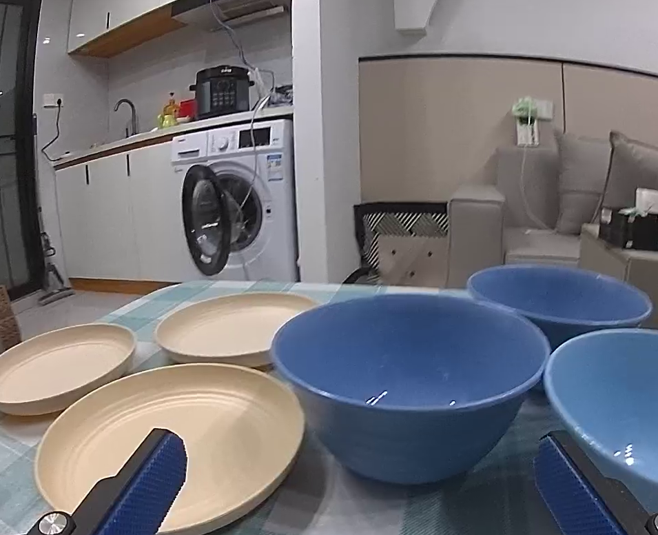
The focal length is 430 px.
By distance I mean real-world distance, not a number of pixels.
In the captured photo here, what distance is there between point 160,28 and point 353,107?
1495mm

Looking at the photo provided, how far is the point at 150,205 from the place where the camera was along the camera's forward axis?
6.973 ft

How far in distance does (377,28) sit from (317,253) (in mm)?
1273

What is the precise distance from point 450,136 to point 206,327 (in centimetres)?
180.8

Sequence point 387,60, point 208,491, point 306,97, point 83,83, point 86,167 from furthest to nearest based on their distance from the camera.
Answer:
point 83,83
point 86,167
point 387,60
point 306,97
point 208,491

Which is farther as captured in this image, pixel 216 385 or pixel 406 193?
pixel 406 193

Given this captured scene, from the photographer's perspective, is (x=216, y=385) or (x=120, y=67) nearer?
(x=216, y=385)

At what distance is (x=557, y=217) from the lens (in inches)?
67.63

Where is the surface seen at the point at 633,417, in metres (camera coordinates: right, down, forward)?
(0.196, 0.092, 0.207)

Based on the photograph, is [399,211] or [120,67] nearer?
[399,211]

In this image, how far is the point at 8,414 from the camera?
1.010 ft

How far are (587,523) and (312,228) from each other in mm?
1737

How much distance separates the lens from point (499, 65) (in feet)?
5.920

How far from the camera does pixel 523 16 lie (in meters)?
1.715

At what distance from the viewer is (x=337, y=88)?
1804 millimetres

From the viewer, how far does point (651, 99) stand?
1.538 meters

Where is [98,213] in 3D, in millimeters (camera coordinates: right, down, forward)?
(-1406, -362, 2297)

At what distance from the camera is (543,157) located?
1.706 meters

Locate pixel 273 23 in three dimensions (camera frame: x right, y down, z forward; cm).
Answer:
(-34.8, -144.9, 218.0)

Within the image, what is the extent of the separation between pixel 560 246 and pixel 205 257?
1.444 metres

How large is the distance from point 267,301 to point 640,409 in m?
0.448

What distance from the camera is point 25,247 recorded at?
223.6cm

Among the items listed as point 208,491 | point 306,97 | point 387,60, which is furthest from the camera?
point 387,60
